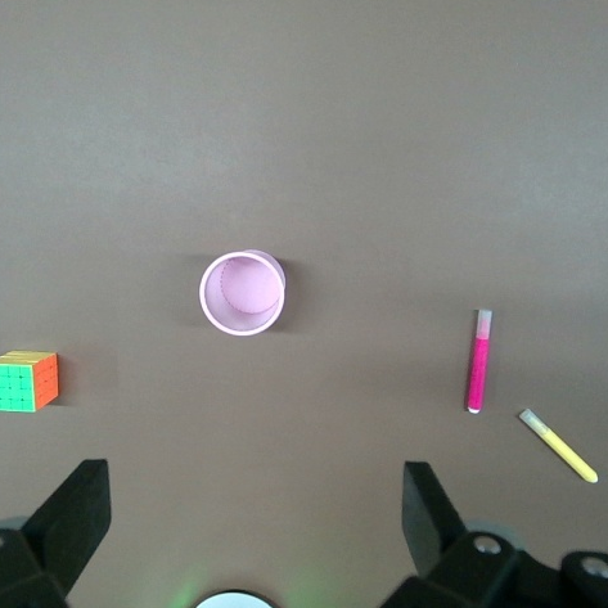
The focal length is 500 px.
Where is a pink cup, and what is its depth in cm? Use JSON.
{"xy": [242, 283], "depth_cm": 62.0}
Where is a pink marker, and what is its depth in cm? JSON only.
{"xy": [485, 315], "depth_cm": 61.6}
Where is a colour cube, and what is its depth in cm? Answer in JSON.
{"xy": [22, 379], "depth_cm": 59.7}
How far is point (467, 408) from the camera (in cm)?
64.0
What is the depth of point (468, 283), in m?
0.614
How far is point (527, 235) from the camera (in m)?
0.601
